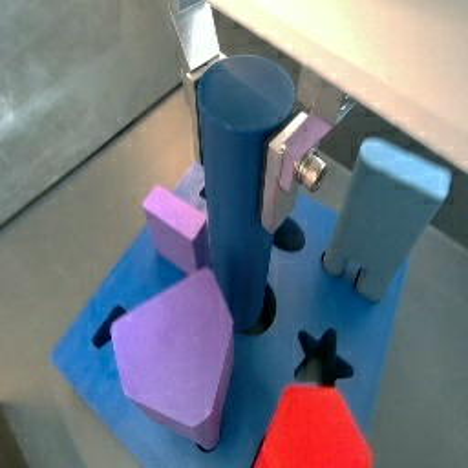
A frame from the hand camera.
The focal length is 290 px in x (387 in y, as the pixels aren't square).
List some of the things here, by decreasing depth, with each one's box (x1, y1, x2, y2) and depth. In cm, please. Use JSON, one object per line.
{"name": "blue board with holes", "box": [51, 165, 406, 468], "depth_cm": 24.6}
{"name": "purple block", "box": [143, 186, 210, 274], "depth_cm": 21.9}
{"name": "light blue block", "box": [324, 139, 452, 302], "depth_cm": 17.8}
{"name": "purple block", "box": [112, 269, 234, 450], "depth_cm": 12.6}
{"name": "red block", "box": [254, 386, 373, 468], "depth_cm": 11.0}

